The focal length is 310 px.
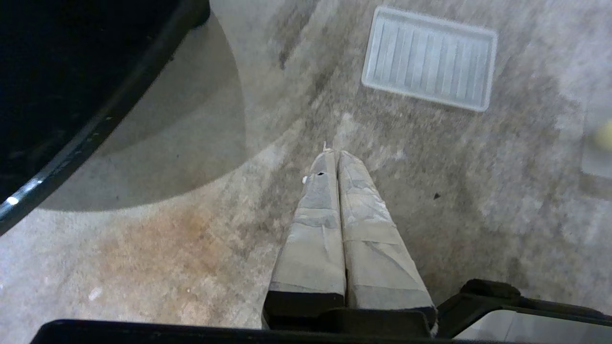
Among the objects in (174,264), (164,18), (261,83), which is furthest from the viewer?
(261,83)

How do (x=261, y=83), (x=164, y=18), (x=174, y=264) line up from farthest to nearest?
(x=261, y=83) → (x=174, y=264) → (x=164, y=18)

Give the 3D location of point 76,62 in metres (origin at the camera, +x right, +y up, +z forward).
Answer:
(-0.141, 0.072, 0.188)

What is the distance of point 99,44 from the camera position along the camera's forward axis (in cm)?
19.0

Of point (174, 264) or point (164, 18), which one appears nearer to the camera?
point (164, 18)

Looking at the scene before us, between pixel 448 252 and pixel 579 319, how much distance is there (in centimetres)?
26.0

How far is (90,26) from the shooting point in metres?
0.192

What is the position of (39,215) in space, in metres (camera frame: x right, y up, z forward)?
(-0.521, -0.073, 0.602)

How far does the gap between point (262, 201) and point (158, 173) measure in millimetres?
217

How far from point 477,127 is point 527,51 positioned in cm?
21.5

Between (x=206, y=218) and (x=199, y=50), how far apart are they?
13.91 inches

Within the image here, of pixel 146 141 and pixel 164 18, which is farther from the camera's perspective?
pixel 146 141

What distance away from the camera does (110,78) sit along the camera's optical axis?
187mm

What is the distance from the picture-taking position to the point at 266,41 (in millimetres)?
658

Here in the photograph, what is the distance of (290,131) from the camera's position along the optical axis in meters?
0.635

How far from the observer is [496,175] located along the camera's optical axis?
2.082 ft

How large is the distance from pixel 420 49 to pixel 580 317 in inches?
21.29

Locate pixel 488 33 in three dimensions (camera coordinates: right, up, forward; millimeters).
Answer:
(401, 318, 670)

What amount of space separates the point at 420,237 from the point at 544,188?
285 mm

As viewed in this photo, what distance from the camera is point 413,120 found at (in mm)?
644

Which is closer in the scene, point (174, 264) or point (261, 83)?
point (174, 264)

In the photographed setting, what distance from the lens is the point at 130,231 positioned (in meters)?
0.604

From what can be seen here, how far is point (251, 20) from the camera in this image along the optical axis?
2.177 ft
